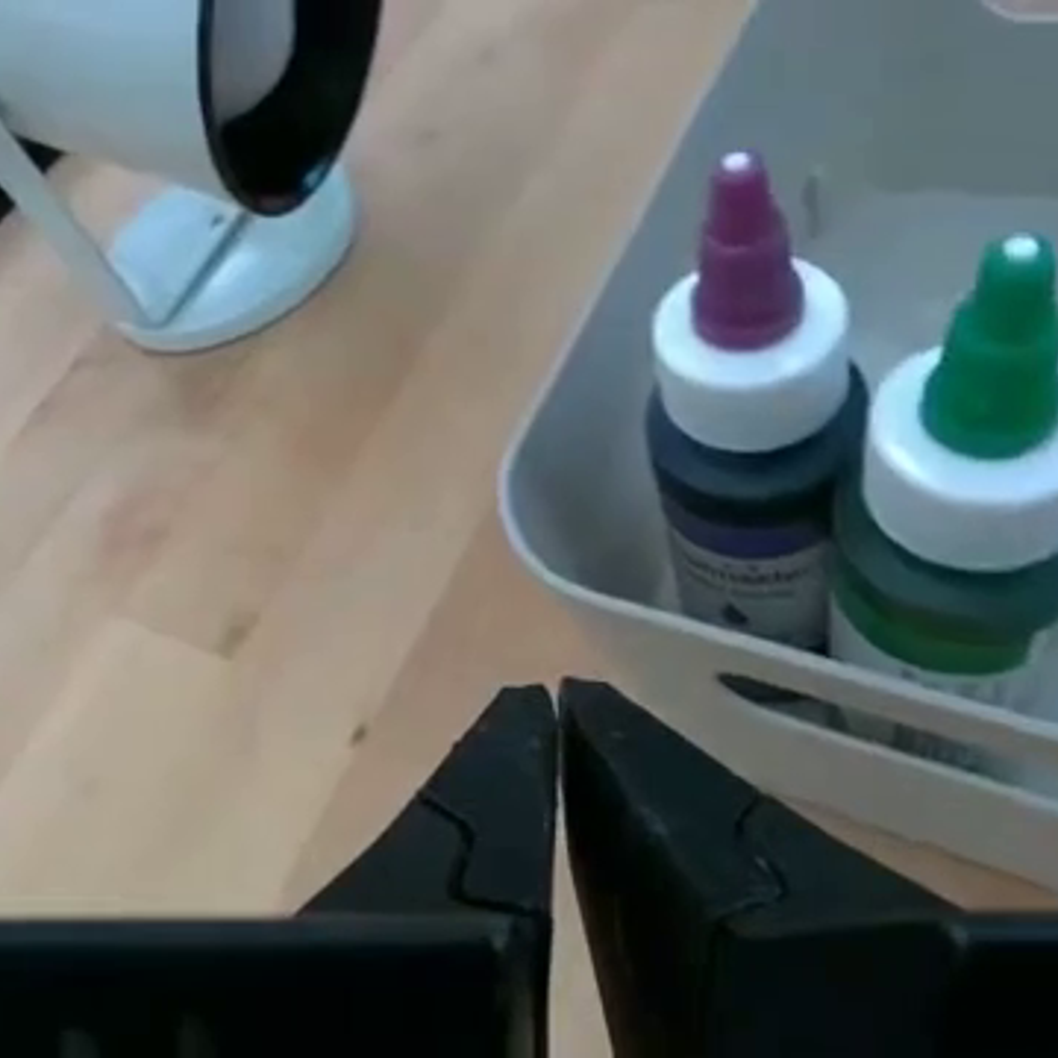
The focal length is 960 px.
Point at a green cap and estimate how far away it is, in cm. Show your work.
Pixel: (994, 386)
Opposite edges: (972, 454), (1053, 252)
Apparent size = √((1053 - 972)² + (454 - 252)²) = 218 px
True size ≈ 2.4 cm
Depth = focal length · true size / apparent size = 960 · 2.4 / 218 = 10.6 cm
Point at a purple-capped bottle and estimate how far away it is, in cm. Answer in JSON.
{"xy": [759, 401], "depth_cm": 13.0}
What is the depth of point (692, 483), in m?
0.141
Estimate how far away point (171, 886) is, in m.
0.225
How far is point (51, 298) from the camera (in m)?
0.386
